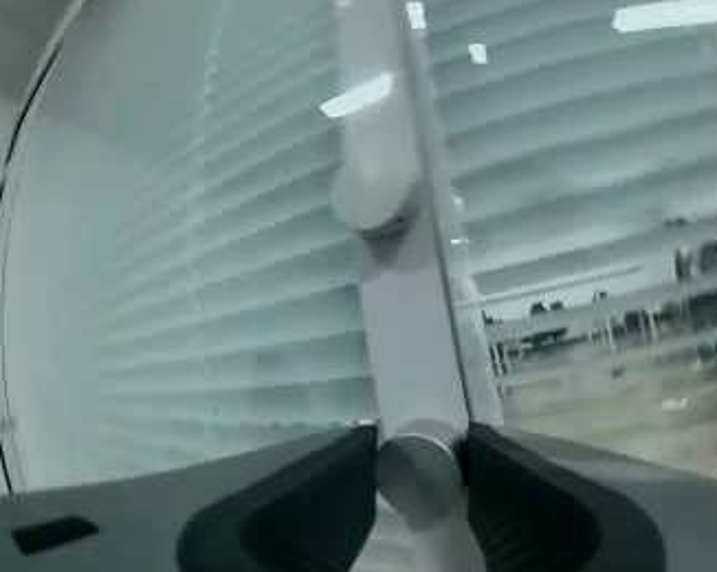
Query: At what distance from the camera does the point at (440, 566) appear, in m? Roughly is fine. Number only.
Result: 0.11
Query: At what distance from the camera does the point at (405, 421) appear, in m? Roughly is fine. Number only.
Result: 0.11
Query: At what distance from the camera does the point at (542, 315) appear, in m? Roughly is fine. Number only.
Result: 0.11
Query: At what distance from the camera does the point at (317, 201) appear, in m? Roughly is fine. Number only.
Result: 0.19
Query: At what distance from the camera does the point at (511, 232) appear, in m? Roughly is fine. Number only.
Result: 0.12
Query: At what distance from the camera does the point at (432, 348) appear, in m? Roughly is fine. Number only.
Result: 0.11
